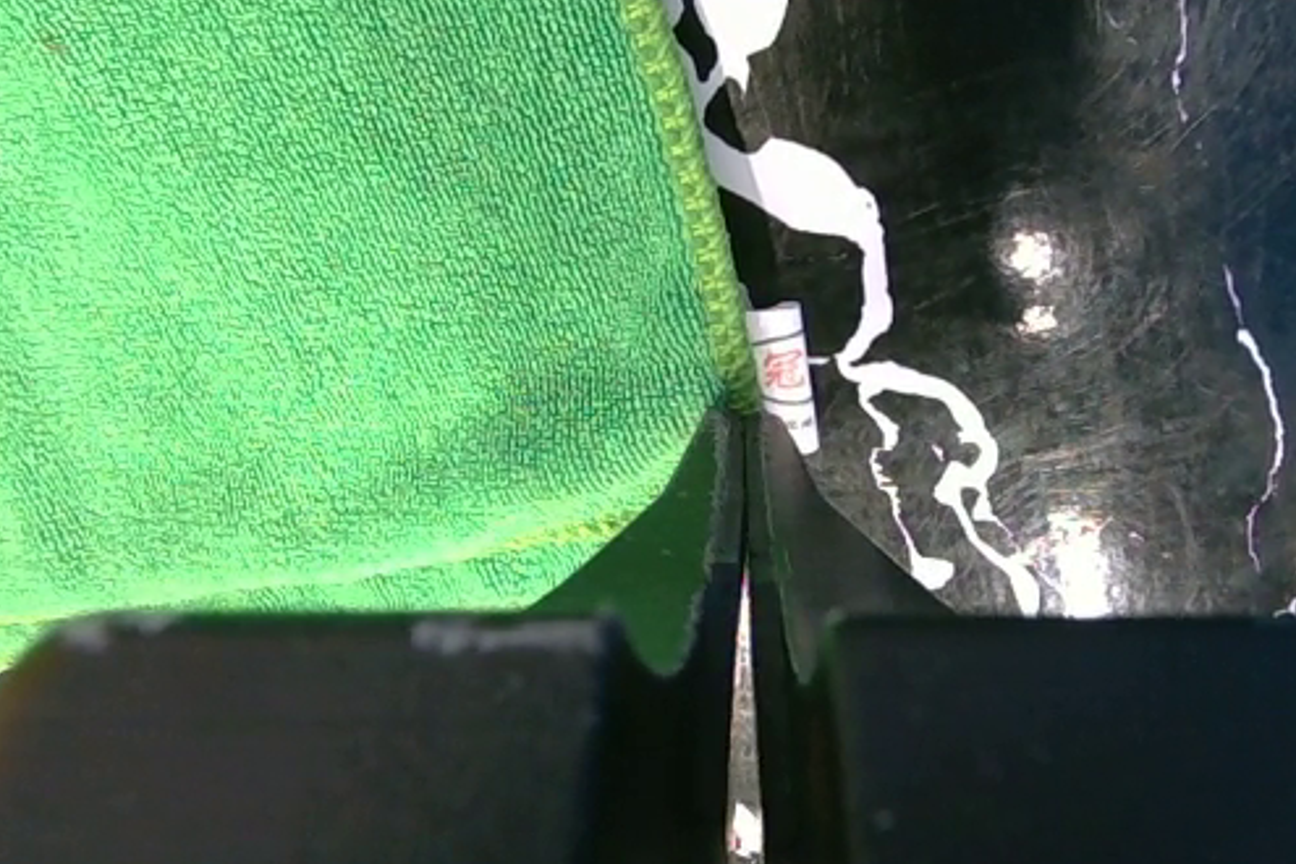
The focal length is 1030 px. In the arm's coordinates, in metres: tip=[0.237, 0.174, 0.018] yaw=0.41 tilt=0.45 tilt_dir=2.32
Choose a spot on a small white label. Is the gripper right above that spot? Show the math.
Small white label: at (778, 328)
Going straight down, the gripper lands at: (756, 402)
Gap right in the picture ≈ 0.003 m
Gap up in the picture ≈ 0.013 m
Picture right, in the arm's axes = (cos(yaw), sin(yaw)) = (cos(0.41), sin(0.41)) = (0.917, 0.399)
Picture up, in the arm's axes = (-sin(yaw), cos(yaw)) = (-0.399, 0.917)
Move = gap right · picture right + gap up · picture up = 0.003 · (0.917, 0.399) + 0.013 · (-0.399, 0.917) = (-0.002, 0.013) m
Goal = tip + move = (0.237, 0.174) + (-0.002, 0.013) = (0.235, 0.187) m
Length of the move = √((-0.002)² + 0.013²) = 0.013 m
Lined up (within 0.02 m)? 0.013 < 0.02, so yes
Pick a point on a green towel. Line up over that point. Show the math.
Green towel: at (323, 297)
Going straight down, the gripper lands at: (756, 402)
Gap right in the picture ≈ -0.063 m
Gap up in the picture ≈ 0.018 m
Picture right, in the arm's axes = (cos(yaw), sin(yaw)) = (cos(0.41), sin(0.41)) = (0.917, 0.399)
Picture up, in the arm's axes = (-sin(yaw), cos(yaw)) = (-0.399, 0.917)
Move = gap right · picture right + gap up · picture up = -0.063 · (0.917, 0.399) + 0.018 · (-0.399, 0.917) = (-0.065, -0.009) m
Goal = tip + move = (0.237, 0.174) + (-0.065, -0.009) = (0.172, 0.165) m
Length of the move = √((-0.065)² + (-0.009)²) = 0.066 m
Lined up before moving (within 0.02 m)? 0.066 ≥ 0.02, so no
